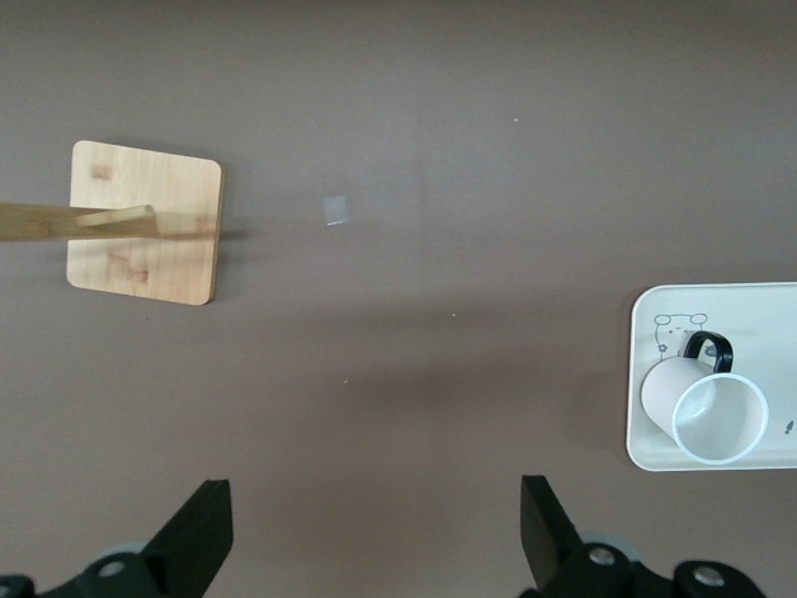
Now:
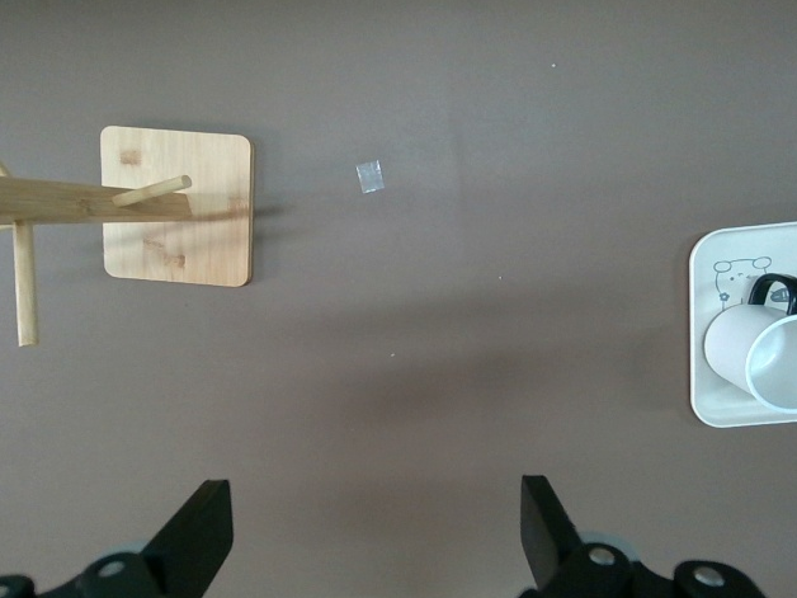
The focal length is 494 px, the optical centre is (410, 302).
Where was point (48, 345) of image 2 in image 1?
[3, 349]
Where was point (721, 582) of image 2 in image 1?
on the gripper
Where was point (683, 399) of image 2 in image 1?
[619, 441]
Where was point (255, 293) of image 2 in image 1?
[216, 312]
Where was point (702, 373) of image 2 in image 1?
[638, 419]
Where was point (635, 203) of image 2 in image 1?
[584, 254]
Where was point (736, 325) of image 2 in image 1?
[671, 376]
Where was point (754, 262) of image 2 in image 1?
[691, 317]
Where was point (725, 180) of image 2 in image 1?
[668, 240]
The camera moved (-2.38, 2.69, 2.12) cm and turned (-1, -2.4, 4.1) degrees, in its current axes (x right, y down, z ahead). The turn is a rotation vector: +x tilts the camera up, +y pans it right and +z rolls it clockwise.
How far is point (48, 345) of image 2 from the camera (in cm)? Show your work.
Match in image 1: (3, 349)
Lens distortion: small
Corrected for the turn = (3, 349) rotated by (1, 2.4, -4.1) degrees = (41, 366)
Shift in y = 366 - 345 = 21 px
Pixels from centre = 366 - 302 = 64 px
Depth = (focal length * move down - pixels from centre * move ahead) / shift = (494 * 2.69 - 64 * 2.12) / 21 = (1328.86 - 135.68) / 21 = 1193.18 / 21 = 56.8 cm
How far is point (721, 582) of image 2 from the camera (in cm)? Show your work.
Match in image 1: it moves with the camera, so can't triangulate
Depth: about 9.2 cm
